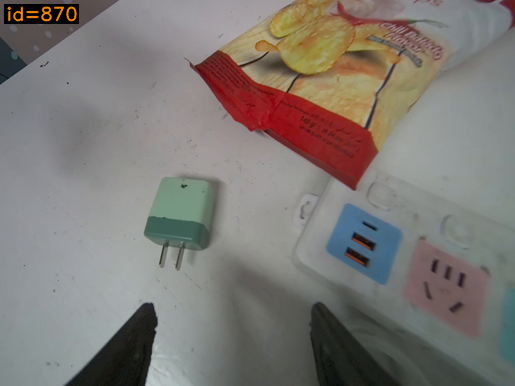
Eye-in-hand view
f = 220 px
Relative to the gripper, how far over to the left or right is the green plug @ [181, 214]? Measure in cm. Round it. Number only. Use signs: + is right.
-3

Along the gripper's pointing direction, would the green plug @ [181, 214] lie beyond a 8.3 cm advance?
no

